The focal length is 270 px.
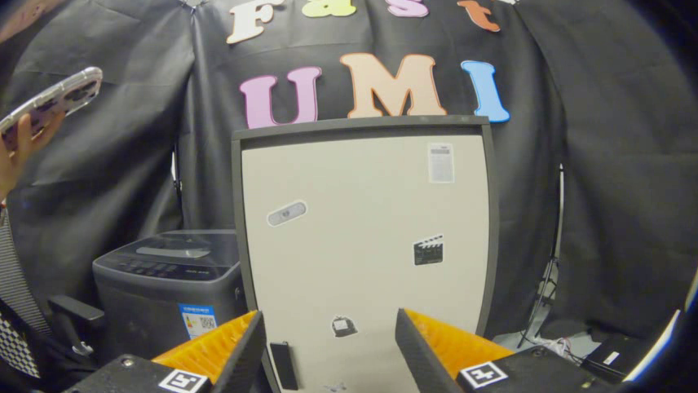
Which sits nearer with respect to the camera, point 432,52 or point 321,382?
point 321,382

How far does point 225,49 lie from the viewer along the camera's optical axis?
2.842ft

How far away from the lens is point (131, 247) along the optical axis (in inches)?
19.09

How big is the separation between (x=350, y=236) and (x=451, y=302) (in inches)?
6.13

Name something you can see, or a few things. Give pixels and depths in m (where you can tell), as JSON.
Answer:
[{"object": "black cloth wall", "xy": [587, 171]}, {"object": "tall beige panel", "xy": [367, 253], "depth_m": 0.286}, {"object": "washing machine", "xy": [167, 285], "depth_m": 0.326}]

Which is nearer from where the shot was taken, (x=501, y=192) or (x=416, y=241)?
(x=416, y=241)

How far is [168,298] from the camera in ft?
1.069

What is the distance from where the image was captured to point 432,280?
283 mm

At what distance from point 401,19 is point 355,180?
0.959 m

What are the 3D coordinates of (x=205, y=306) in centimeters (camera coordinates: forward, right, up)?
(32.6, -21.2, -18.7)

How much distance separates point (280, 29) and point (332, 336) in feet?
3.759

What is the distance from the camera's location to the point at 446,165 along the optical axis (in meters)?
0.285

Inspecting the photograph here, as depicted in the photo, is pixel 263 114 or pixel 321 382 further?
pixel 263 114

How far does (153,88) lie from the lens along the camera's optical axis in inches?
29.20

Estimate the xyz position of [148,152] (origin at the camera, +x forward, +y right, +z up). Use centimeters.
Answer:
(76.5, -72.4, 19.7)

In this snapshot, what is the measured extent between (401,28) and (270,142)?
899 millimetres

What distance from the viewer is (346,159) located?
286mm

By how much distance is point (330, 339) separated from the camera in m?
0.287
